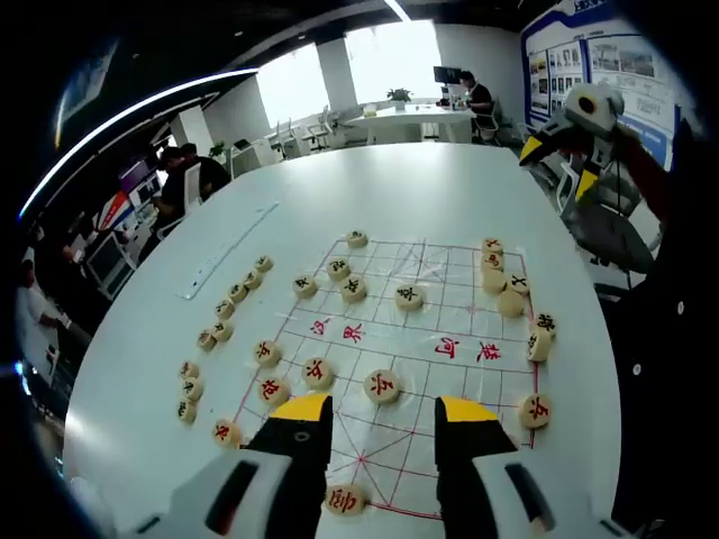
Q: what is distance between the surface at (326,475) and the surface at (340,118)
Use m. Just the number.
A: 4.832
Q: Which of the surface at (257,183) and the surface at (360,98) is the camera farther from?
A: surface at (360,98)
Q: Identify the one closer to the camera: the surface at (326,475) or the surface at (472,272).
A: surface at (326,475)
Q: Measure the straight-line distance from the surface at (472,272) to the surface at (199,321). Use m. Just the number.
A: 0.361
